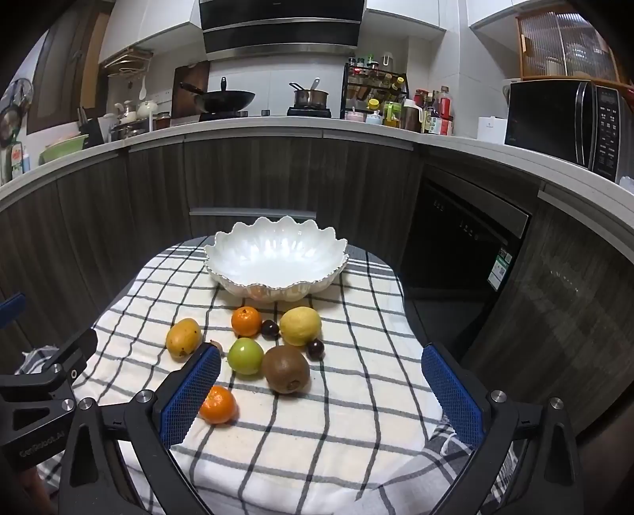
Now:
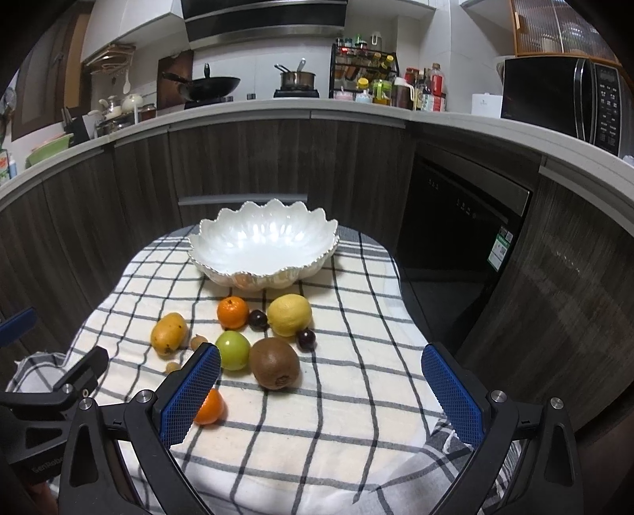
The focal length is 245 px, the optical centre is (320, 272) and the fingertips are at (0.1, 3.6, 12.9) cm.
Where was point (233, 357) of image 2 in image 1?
[246, 362]
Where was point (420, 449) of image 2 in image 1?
[419, 452]
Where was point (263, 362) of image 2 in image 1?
[276, 367]
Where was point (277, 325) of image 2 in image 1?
[288, 335]
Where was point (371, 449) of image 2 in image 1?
[374, 451]
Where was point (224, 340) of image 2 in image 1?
[239, 346]
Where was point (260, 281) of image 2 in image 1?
[274, 293]
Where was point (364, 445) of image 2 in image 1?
[367, 447]
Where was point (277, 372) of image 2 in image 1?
[289, 377]
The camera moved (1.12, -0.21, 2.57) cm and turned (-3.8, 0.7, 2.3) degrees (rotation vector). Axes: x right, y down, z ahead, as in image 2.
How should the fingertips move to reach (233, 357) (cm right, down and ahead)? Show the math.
Match in image 1: (246, 362)
Lens distortion: too large to triangulate
Depth by eye ≈ 25.5 cm
Right of the camera ≈ -10.0 cm
Down from the camera ≈ 9.7 cm
Offset = (right, down, depth) − fingertips = (-10.0, 9.7, 25.5) − (0.1, 3.6, 12.9) = (-10.1, 6.1, 12.6) cm
Is that point where the fingertips would close? no
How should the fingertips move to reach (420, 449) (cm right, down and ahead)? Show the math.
Match in image 1: (419, 452)
Lens distortion: too large to triangulate
Depth by eye ≈ 19.7 cm
Right of the camera ≈ 10.8 cm
Down from the camera ≈ 19.1 cm
Offset = (right, down, depth) − fingertips = (10.8, 19.1, 19.7) − (0.1, 3.6, 12.9) = (10.7, 15.5, 6.8) cm
Is that point where the fingertips would close? no
